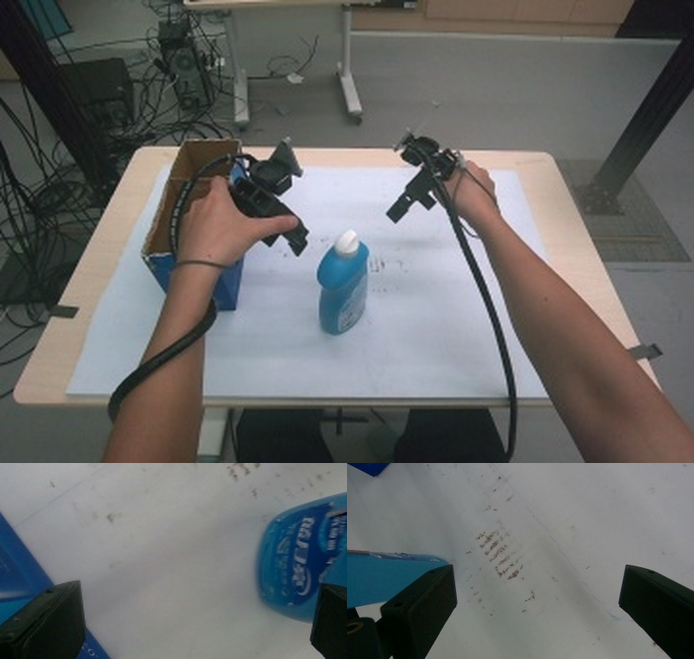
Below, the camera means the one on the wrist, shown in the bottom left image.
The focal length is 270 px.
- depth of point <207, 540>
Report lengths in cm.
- Looks like 24.5 centimetres.
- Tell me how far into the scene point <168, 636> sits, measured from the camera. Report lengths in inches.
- 9.6 inches or so.
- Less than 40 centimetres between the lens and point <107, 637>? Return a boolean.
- True
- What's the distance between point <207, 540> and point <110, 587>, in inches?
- That's roughly 3.8 inches.
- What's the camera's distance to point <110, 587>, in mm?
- The camera is 239 millimetres from point <110, 587>.
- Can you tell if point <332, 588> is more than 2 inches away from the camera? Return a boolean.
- True
